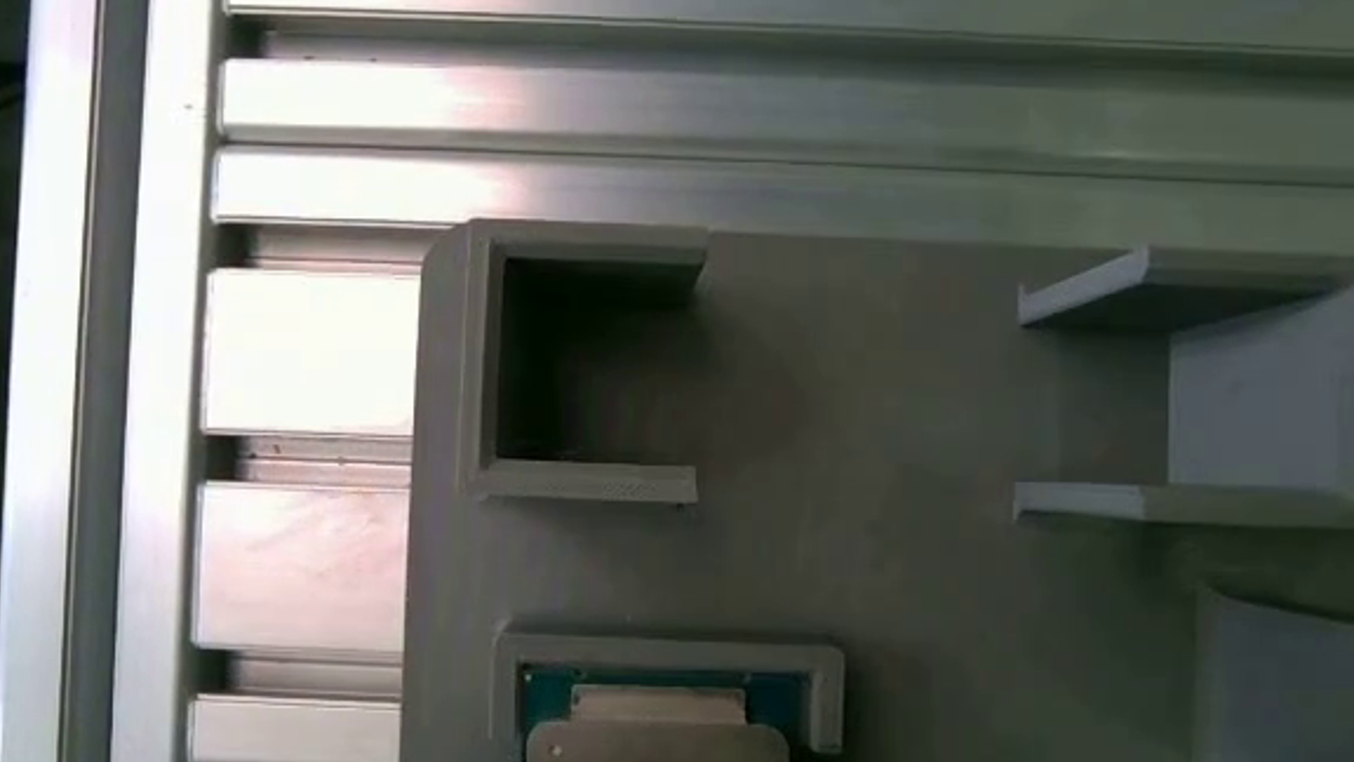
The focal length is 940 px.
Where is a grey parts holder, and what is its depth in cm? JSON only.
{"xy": [1256, 325], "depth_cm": 14.4}
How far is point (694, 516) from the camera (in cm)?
16.6
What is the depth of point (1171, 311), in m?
0.147
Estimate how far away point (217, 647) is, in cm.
17.4
